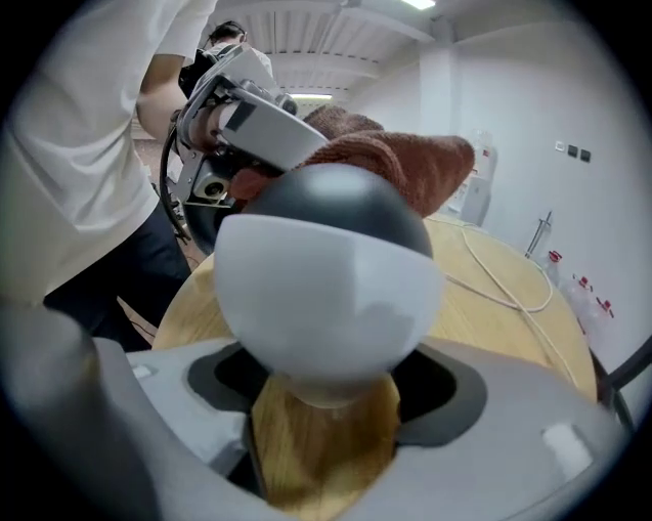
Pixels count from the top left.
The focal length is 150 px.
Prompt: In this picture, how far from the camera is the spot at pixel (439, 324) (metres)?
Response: Roughly 0.113 metres.

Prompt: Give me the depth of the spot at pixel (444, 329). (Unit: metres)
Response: Around 0.109 metres.

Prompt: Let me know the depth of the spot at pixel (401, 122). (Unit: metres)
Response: 1.746 metres, roughly.

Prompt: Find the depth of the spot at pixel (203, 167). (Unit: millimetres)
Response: Roughly 99 millimetres.

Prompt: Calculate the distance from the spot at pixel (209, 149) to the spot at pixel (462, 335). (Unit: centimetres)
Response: Around 26.8 centimetres, point to point.

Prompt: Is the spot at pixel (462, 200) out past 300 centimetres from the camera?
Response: no

